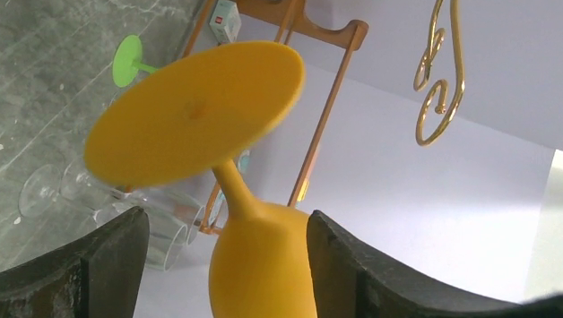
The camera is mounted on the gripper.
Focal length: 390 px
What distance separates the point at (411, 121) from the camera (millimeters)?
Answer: About 1033 mm.
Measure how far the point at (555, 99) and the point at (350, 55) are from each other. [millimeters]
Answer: Approximately 458 mm.
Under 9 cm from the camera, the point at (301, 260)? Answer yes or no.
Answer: no
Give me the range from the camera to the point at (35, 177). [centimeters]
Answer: Approximately 40.9 cm.
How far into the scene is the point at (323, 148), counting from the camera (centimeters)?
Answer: I'd estimate 98.7 cm.
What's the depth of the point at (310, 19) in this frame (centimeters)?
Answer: Close to 89.7 cm.
